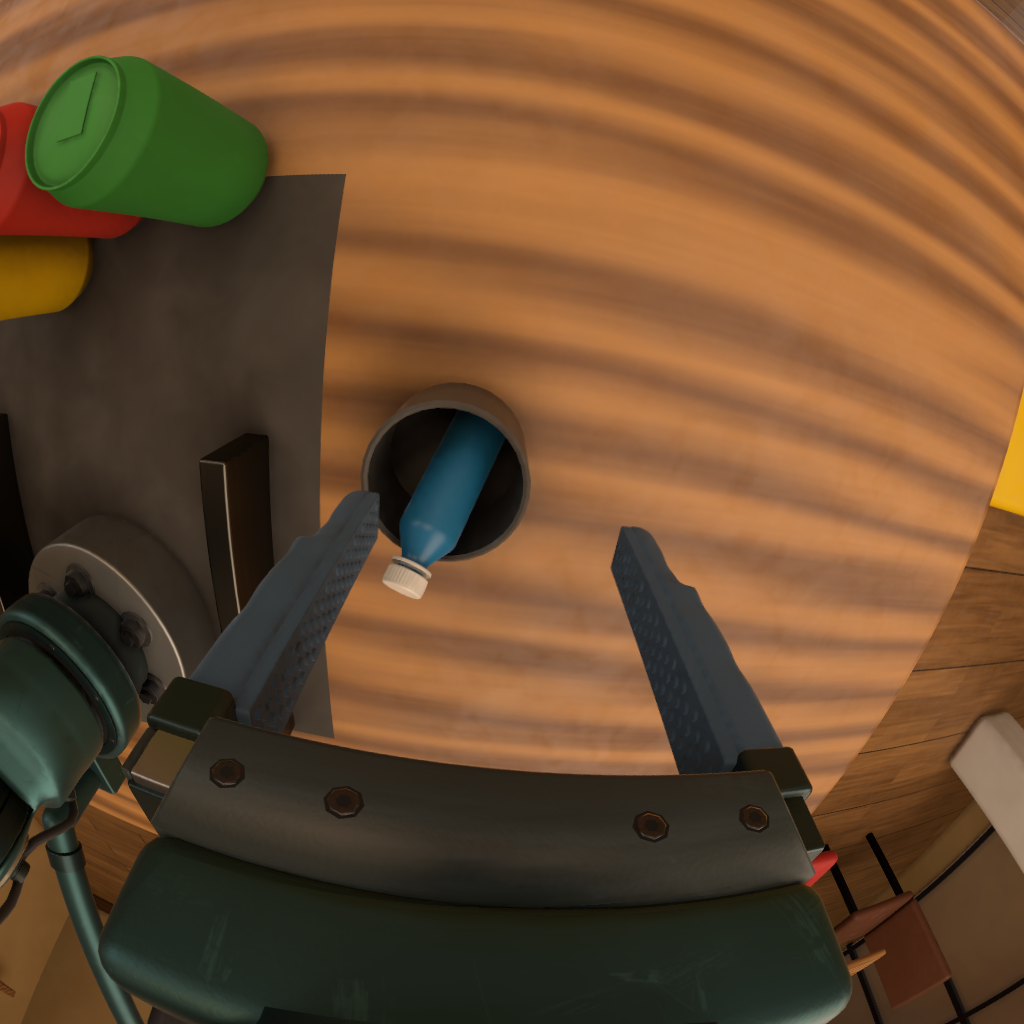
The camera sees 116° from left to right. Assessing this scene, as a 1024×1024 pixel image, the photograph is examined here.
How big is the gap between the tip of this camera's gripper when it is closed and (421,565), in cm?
5.0

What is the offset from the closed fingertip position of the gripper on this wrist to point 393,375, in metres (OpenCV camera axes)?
(-0.054, -0.074, 0.070)

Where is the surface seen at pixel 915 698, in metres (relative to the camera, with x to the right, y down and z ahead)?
(1.533, 0.709, 1.391)

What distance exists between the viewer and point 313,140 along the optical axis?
0.189 metres

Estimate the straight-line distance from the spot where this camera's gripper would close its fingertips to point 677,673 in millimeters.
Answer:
82

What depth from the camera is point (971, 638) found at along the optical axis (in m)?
1.298

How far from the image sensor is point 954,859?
6.043 ft

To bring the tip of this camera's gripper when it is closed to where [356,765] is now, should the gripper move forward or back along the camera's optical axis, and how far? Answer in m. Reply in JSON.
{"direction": "back", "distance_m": 0.113}

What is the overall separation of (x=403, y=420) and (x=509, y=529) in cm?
8.0

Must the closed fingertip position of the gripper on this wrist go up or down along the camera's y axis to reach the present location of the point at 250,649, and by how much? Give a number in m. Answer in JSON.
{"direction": "down", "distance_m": 0.019}

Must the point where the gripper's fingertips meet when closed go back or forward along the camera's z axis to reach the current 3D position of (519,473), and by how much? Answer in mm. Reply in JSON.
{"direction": "forward", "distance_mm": 74}

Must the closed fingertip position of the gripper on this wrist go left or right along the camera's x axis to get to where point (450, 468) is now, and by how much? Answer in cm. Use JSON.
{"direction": "left", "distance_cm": 2.1}

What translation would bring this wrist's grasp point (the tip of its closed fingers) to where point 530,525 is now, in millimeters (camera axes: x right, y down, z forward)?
(15, 1, 103)

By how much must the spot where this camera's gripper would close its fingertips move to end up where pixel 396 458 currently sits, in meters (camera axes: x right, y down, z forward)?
(-0.054, -0.034, 0.084)

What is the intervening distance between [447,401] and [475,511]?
8.2cm

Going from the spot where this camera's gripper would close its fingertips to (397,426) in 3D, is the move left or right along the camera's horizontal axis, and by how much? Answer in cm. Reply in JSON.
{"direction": "left", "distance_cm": 5.3}

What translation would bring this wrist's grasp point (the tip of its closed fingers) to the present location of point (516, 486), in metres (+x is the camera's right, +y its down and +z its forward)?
(0.007, -0.019, 0.073)

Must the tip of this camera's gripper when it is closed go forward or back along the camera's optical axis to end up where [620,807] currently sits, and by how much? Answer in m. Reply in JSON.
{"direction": "back", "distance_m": 0.114}

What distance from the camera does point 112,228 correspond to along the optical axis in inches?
6.82

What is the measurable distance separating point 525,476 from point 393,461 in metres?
0.081
